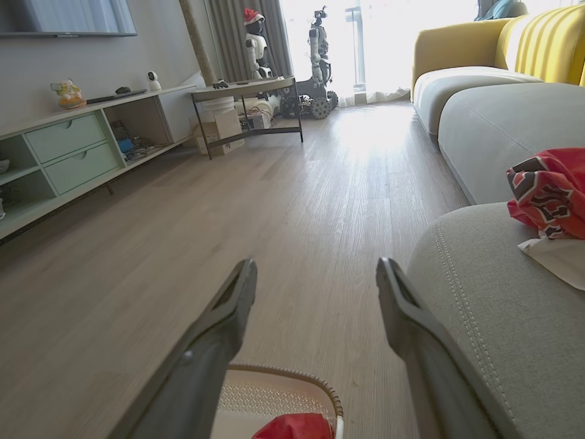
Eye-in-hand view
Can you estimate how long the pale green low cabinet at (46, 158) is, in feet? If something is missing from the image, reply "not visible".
1.2 ft
